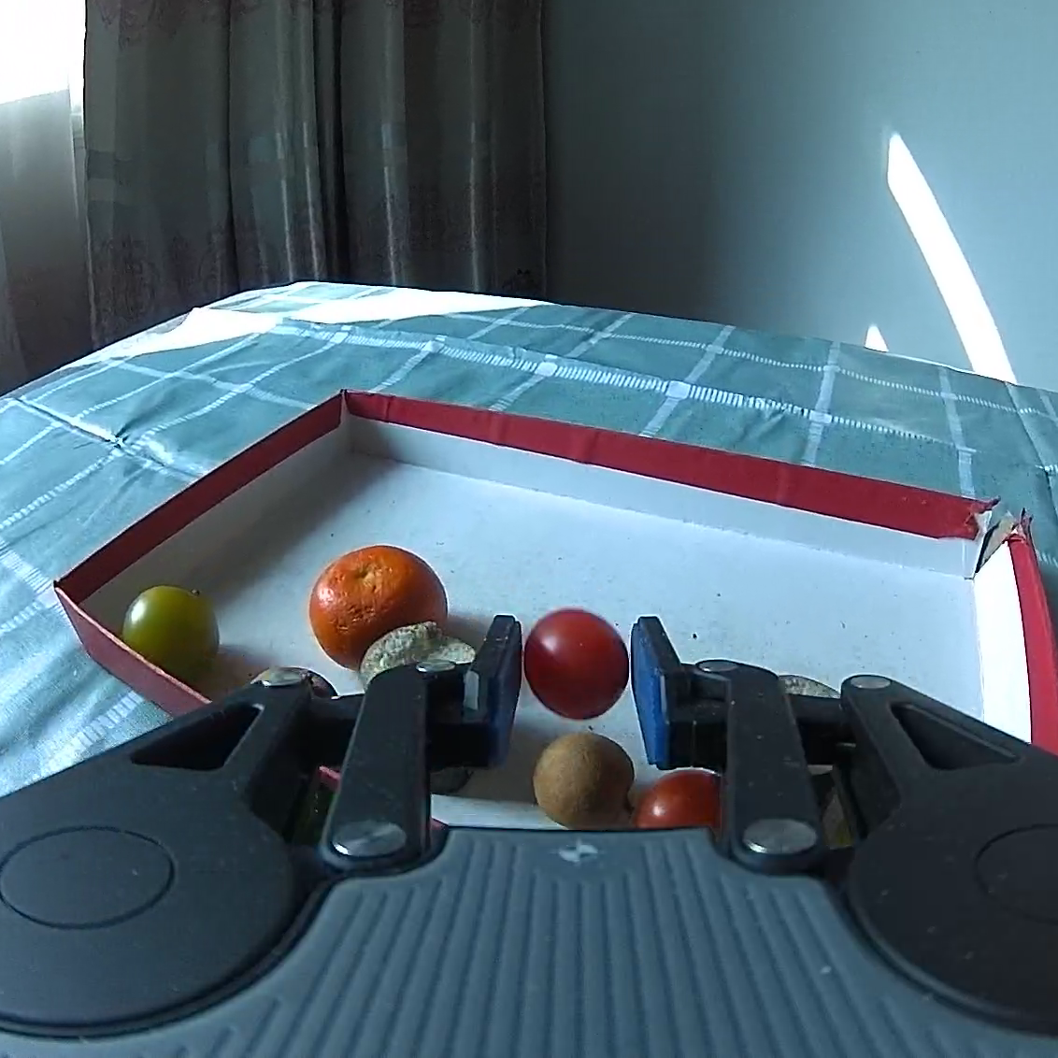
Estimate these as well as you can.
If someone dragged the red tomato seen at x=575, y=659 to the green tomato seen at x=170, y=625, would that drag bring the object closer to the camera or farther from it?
Farther.
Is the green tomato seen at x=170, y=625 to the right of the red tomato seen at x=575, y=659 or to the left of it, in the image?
Left.
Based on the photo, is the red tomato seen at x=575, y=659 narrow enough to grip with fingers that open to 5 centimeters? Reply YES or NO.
YES.
